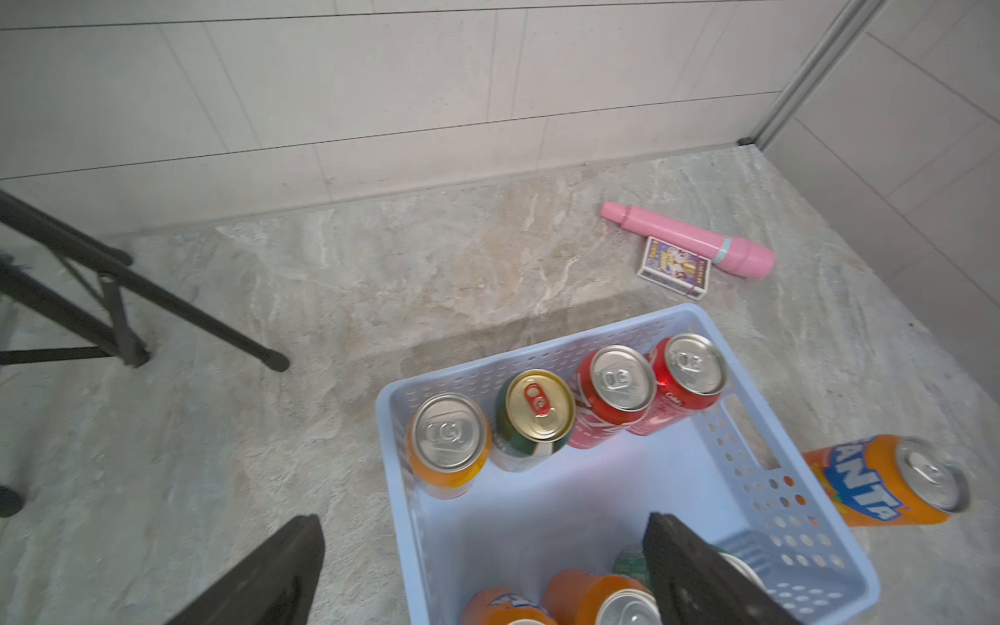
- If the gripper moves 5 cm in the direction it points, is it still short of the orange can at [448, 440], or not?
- Yes.
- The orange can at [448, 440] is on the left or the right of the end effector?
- To center on the orange can at [448, 440], the arm must translate left.
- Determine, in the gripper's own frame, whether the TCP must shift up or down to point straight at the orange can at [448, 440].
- For pointing at the orange can at [448, 440], the required vertical shift in the gripper's frame is down.
